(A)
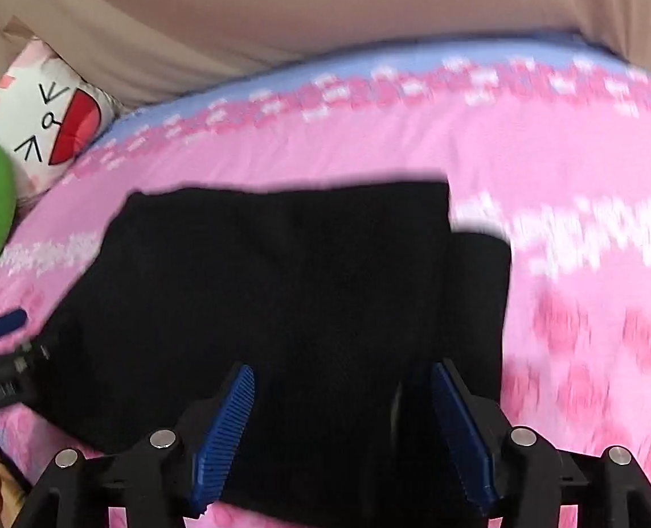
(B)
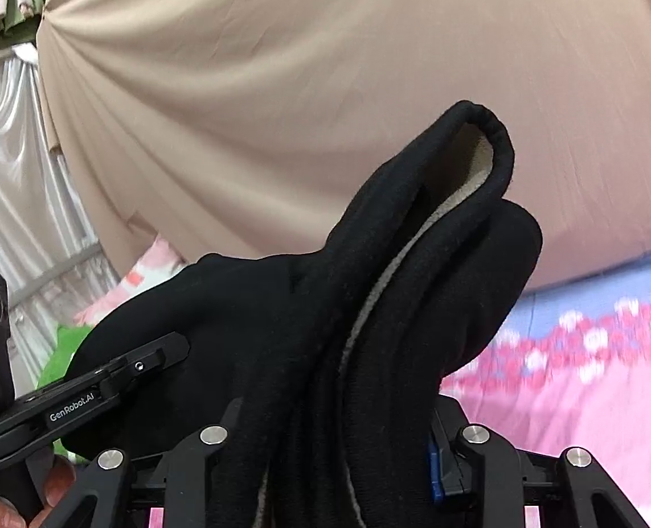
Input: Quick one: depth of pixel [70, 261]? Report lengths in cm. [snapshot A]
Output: 35.9 centimeters
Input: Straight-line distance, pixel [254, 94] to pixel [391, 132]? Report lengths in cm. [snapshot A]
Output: 29.1 centimeters
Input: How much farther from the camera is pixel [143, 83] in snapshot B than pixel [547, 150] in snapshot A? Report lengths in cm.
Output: 25.8 centimeters
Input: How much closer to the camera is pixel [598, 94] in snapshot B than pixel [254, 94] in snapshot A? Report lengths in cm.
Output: 23.8 centimeters
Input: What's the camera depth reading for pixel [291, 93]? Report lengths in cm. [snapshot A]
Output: 47.1 centimeters
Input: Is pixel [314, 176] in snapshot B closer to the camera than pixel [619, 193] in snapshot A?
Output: nope
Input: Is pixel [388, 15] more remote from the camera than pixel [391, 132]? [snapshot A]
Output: yep
